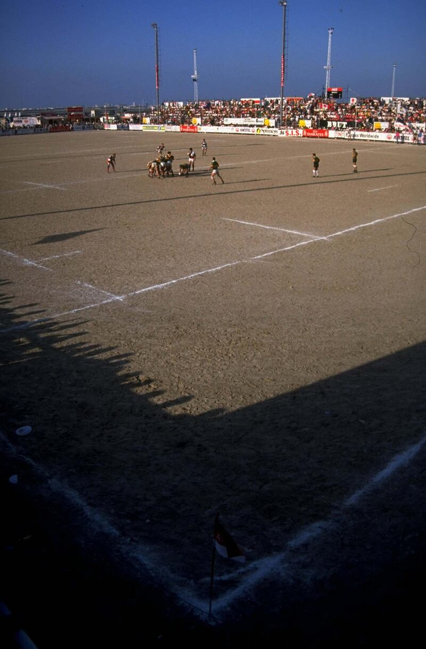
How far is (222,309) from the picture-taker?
11586mm

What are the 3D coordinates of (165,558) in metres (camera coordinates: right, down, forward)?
(-0.46, 2.28, 5.19)

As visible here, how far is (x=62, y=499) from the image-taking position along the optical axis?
19.8 feet

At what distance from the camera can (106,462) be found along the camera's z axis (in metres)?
6.72

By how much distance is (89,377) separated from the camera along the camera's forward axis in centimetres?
882

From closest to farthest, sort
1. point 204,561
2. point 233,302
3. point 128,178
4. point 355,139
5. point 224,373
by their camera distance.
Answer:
point 204,561 → point 224,373 → point 233,302 → point 128,178 → point 355,139

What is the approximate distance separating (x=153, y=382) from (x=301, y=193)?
19.1m

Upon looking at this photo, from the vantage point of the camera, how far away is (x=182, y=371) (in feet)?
29.5

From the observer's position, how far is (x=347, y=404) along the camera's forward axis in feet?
26.0

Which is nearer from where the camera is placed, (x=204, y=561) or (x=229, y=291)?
(x=204, y=561)

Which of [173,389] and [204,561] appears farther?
[173,389]

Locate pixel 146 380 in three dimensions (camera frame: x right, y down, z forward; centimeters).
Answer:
(-109, 91, 872)

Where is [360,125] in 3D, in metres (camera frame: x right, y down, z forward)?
(17.18, -23.12, 61.88)

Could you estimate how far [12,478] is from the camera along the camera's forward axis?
6.38 meters

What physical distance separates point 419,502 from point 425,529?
17.7 inches

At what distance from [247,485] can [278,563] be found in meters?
1.26

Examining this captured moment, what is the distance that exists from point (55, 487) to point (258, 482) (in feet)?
7.82

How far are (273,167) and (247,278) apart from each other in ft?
76.9

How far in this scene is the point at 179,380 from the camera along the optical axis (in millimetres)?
8711

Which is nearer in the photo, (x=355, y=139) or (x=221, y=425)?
(x=221, y=425)

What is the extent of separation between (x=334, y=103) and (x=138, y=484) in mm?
83743

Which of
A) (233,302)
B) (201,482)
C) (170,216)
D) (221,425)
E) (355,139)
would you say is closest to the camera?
(201,482)

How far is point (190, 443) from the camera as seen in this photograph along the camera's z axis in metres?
7.11
